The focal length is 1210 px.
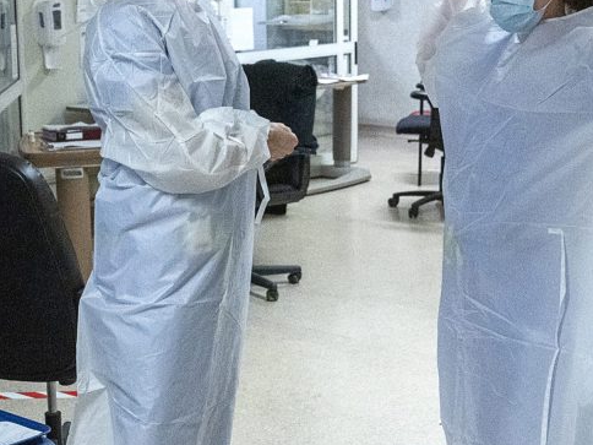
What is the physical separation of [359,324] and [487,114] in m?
2.48

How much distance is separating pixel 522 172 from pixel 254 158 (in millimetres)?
531

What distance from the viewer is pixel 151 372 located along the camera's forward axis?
226cm

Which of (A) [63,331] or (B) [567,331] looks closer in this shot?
(B) [567,331]

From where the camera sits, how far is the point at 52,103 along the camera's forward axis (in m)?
6.00

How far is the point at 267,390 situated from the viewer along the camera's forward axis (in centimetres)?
406

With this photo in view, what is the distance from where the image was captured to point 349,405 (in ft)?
12.8

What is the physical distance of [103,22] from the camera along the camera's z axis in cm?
220

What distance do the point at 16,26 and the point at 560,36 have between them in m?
3.86

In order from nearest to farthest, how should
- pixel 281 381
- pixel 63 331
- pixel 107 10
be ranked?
pixel 107 10 → pixel 63 331 → pixel 281 381

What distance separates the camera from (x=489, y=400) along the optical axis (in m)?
2.42

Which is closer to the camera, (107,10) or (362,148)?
(107,10)

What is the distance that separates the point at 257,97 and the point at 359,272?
3.03 feet

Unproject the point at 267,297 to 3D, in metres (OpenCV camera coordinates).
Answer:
(-0.12, 0.31, 5.12)

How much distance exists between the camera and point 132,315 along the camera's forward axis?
2.25m

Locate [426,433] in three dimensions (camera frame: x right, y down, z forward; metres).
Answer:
(0.39, 0.63, 3.65)

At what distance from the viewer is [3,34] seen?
17.5 ft

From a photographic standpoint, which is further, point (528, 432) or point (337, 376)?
point (337, 376)

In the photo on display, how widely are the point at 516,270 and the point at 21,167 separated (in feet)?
3.61

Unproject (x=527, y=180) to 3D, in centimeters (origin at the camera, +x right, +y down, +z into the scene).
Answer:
(44, -8, 232)

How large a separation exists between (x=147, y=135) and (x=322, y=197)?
5100 mm

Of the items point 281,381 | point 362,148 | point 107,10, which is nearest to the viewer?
point 107,10

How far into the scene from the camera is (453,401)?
2.51 metres
